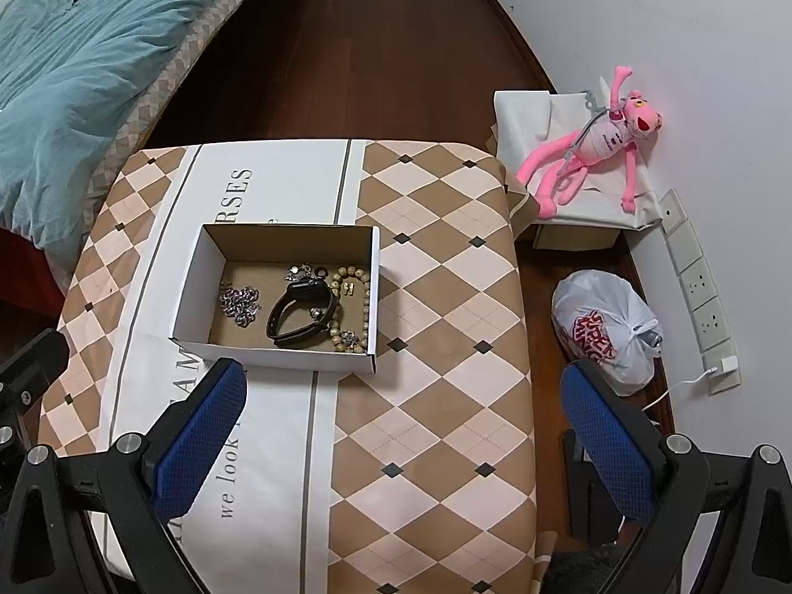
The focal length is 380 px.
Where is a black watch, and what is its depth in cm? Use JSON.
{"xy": [311, 289], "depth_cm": 35.0}
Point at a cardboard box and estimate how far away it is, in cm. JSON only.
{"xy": [239, 255], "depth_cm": 38.2}
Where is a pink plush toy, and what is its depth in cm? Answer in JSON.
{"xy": [614, 134], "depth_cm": 73.5}
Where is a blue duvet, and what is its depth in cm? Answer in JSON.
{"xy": [134, 15], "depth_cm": 53.9}
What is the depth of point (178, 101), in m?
1.232
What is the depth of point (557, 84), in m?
1.169
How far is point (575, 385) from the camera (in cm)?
9.8
